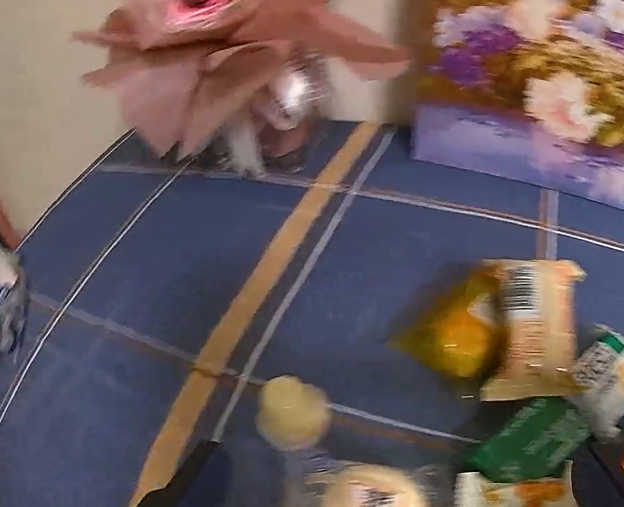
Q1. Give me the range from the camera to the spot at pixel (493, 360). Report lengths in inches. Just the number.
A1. 9.5

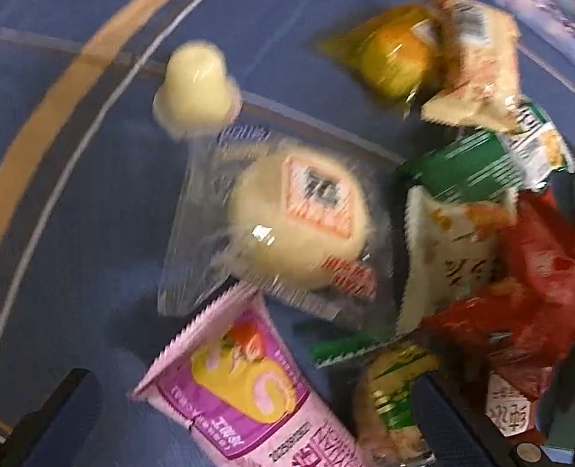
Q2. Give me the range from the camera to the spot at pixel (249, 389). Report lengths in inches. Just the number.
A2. 4.6

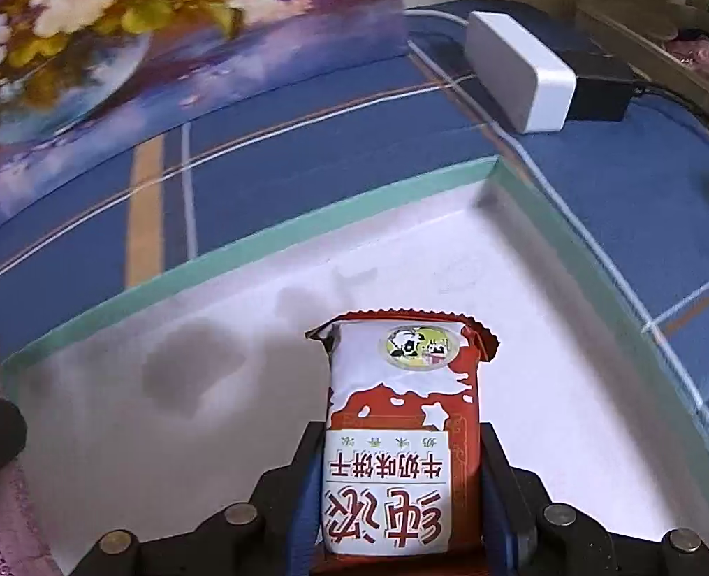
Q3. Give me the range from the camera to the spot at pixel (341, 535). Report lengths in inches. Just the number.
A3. 3.4

